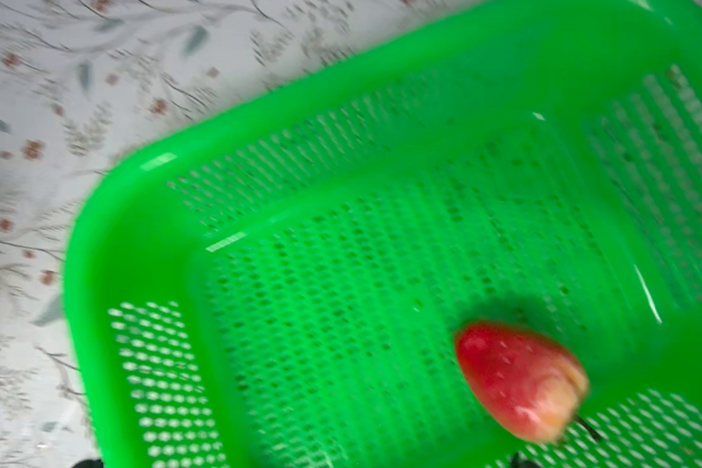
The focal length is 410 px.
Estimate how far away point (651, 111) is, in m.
0.251
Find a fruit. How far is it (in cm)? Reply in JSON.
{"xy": [518, 379], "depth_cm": 24.3}
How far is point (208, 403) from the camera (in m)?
0.276
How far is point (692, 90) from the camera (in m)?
0.228
